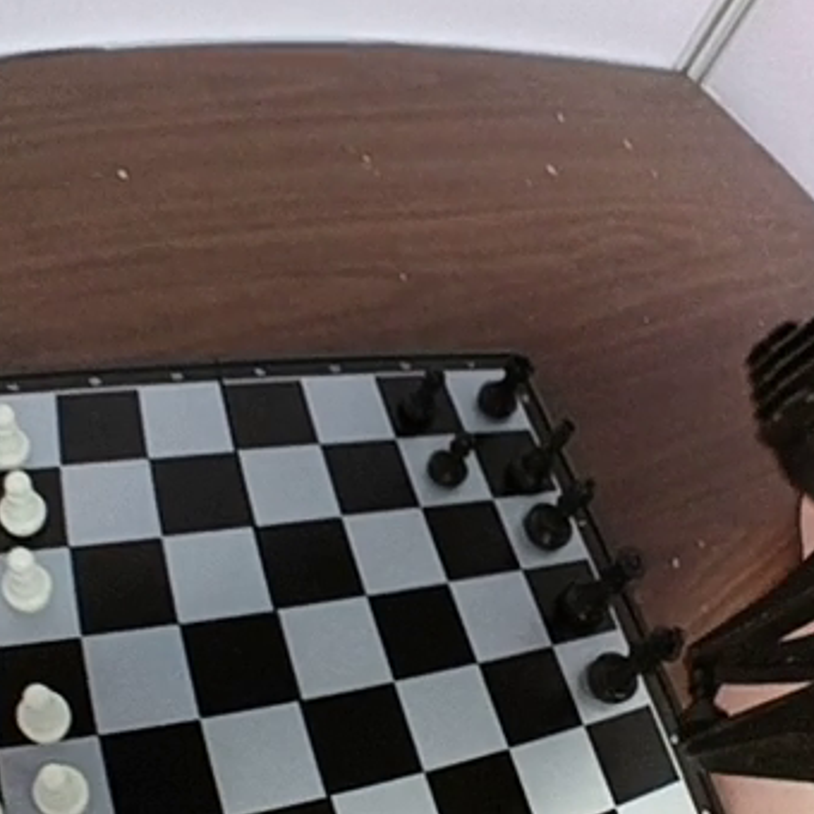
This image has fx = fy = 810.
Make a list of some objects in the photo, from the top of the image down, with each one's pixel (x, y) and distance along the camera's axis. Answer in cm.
1. black chess piece: [499, 398], 33.7 cm
2. black chess piece: [417, 408], 32.0 cm
3. black chess piece: [446, 468], 30.8 cm
4. black chess piece: [532, 470], 32.2 cm
5. black chess piece: [547, 525], 30.8 cm
6. white chess piece: [25, 585], 21.8 cm
7. black chess piece: [582, 604], 29.3 cm
8. black chess piece: [614, 678], 27.6 cm
9. white chess piece: [44, 714], 20.1 cm

